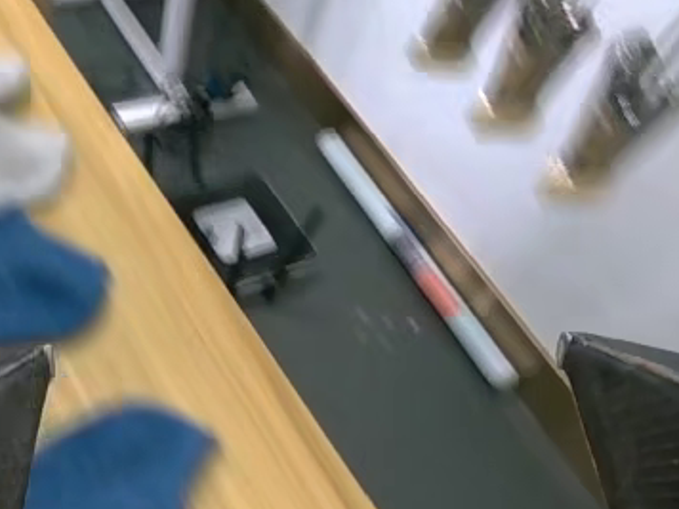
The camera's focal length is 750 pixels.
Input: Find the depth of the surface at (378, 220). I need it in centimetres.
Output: Roughly 139.3 cm.
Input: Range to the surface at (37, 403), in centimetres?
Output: Around 9.5 cm.
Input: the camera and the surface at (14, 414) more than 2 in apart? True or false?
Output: True
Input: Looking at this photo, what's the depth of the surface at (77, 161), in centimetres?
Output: Roughly 43.9 cm.
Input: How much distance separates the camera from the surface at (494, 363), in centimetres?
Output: About 124.1 cm.
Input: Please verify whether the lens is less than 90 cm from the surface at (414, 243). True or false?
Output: False
